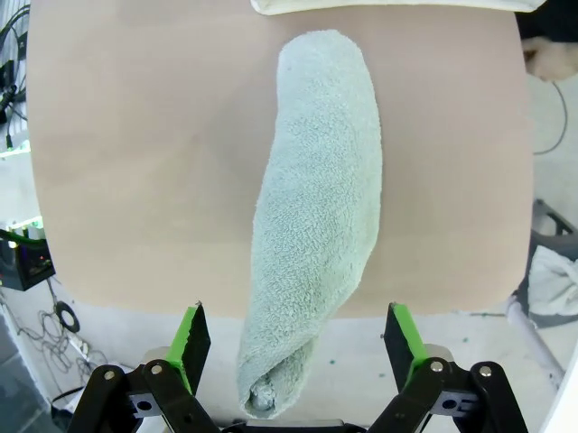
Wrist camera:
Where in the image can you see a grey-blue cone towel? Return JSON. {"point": [317, 225]}
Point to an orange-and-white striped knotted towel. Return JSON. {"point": null}
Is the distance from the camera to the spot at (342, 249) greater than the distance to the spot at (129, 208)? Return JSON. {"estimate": false}
